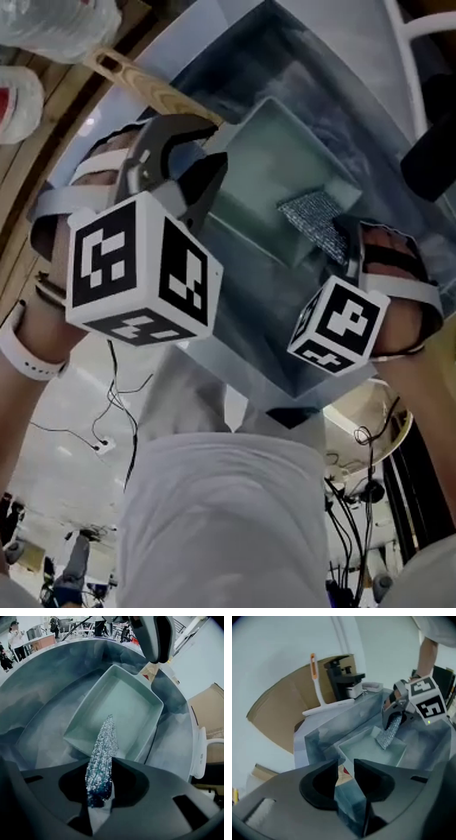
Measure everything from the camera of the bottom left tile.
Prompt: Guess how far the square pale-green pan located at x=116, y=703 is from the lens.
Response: 0.153 meters.

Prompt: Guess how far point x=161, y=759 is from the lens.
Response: 0.143 meters.

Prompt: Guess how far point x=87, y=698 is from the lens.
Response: 0.111 meters.

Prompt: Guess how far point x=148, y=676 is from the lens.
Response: 0.126 meters.

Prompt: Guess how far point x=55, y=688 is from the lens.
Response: 0.121 meters.

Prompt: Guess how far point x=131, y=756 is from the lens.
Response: 0.149 meters.

